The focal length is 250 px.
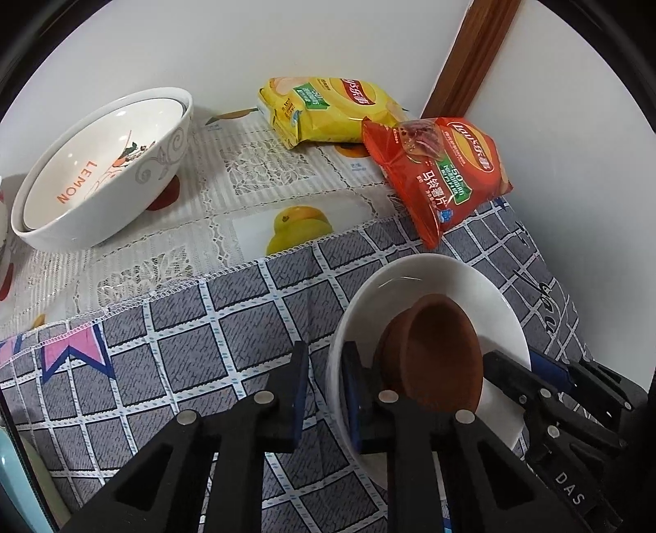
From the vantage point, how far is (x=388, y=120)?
235mm

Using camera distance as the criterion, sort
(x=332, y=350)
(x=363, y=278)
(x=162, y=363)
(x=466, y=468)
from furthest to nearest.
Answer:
(x=363, y=278) → (x=162, y=363) → (x=332, y=350) → (x=466, y=468)

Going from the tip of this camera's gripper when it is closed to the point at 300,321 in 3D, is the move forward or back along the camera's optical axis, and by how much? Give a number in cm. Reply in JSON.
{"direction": "forward", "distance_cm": 2.2}

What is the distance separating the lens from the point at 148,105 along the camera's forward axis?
0.16m

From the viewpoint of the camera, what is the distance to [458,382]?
11.8 centimetres

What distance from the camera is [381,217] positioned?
20.2 cm

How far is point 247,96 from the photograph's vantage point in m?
0.25

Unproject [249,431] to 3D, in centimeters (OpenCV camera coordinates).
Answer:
(-2.1, 4.1, 6.0)

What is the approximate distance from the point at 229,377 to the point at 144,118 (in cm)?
26.6

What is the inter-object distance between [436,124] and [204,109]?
26.8 cm

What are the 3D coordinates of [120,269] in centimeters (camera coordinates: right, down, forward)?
(-14.6, -1.1, 13.7)

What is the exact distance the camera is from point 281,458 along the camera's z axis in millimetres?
117

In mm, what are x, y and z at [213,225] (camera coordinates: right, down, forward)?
(-80, -44, 168)

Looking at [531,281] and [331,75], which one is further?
[331,75]

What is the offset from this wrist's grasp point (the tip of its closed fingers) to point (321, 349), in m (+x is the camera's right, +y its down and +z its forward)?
(-0.002, 0.003, 0.018)

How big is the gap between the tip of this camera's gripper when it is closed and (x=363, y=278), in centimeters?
6.4

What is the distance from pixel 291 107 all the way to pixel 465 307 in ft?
0.72

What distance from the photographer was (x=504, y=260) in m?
0.22

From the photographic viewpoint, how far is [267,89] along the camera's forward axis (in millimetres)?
211

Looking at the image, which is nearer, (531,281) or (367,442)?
(367,442)

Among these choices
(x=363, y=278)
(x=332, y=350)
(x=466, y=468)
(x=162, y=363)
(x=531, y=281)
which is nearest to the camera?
(x=466, y=468)

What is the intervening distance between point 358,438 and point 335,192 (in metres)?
0.19

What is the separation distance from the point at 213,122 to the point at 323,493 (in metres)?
0.36

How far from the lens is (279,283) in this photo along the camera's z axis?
0.523 feet

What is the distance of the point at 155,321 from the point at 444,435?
0.16 metres

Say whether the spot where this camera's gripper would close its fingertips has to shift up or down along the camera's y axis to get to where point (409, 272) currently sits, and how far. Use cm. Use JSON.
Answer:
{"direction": "up", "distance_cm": 4.1}

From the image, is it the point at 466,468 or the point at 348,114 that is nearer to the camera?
the point at 466,468
